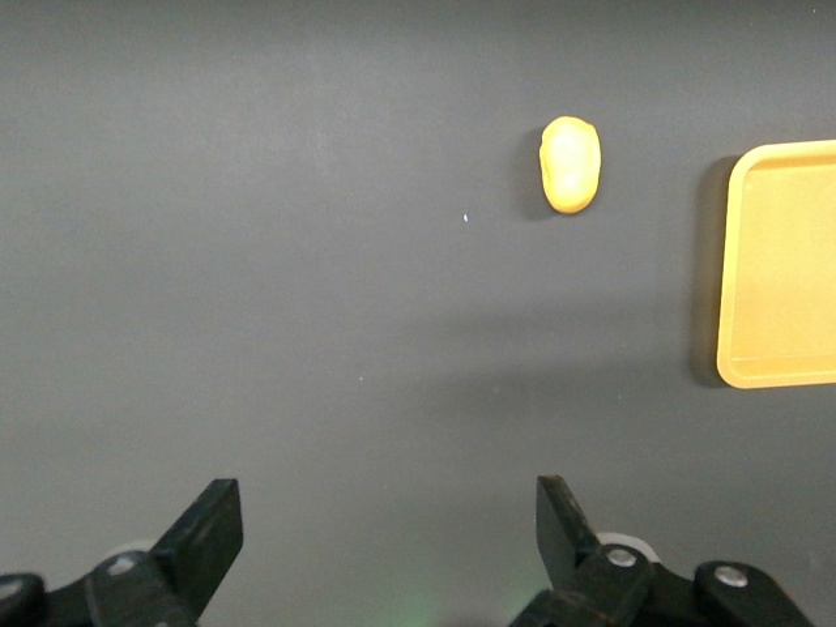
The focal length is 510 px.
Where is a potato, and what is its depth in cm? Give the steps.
Position in the image: (571, 165)
Endpoints: (570, 116), (570, 213)
Span in pixels = 213 − 116 = 97 px
Physical span ≈ 9.4 cm
Depth = focal length × physical span ÷ span in pixels = 510 × 9.4 ÷ 97 = 49.4 cm
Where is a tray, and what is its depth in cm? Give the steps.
Position in the image: (783, 261)
Endpoints: (775, 145), (775, 385)
Span in pixels = 385 − 145 = 240 px
Physical span ≈ 25.7 cm
Depth = focal length × physical span ÷ span in pixels = 510 × 25.7 ÷ 240 = 54.6 cm
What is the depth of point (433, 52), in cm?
51.6
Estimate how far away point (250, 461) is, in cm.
61.5
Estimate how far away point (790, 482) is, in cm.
61.5
